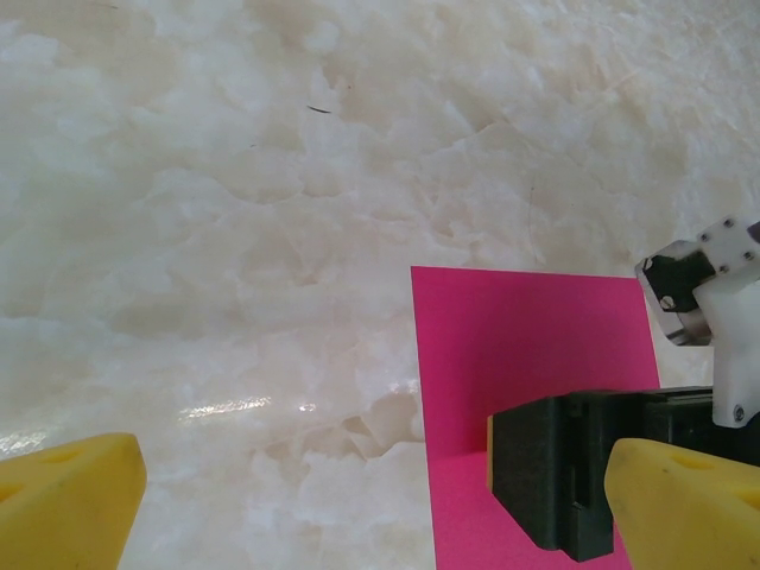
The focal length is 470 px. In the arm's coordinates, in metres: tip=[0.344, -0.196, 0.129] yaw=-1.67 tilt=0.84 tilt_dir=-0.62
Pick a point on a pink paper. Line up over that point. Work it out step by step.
Pink paper: at (507, 339)
Going straight down, the gripper lands at: (237, 432)
Gap right in the image ≈ 0.146 m
Gap up in the image ≈ 0.049 m
Image right, in the arm's axes = (cos(yaw), sin(yaw)) = (cos(-1.67), sin(-1.67)) = (-0.099, -0.995)
Image up, in the arm's axes = (-sin(yaw), cos(yaw)) = (0.995, -0.099)
Move = gap right × image right + gap up × image up = 0.146 × (-0.099, -0.995) + 0.049 × (0.995, -0.099) = (0.034, -0.150) m
New position = tip + move = (0.344, -0.196) + (0.034, -0.150) = (0.378, -0.346) m
Length of the move = √(0.034² + (-0.150)²) = 0.154 m
Lined up before the move (within 0.02 m)? 0.154 ≥ 0.02, so no
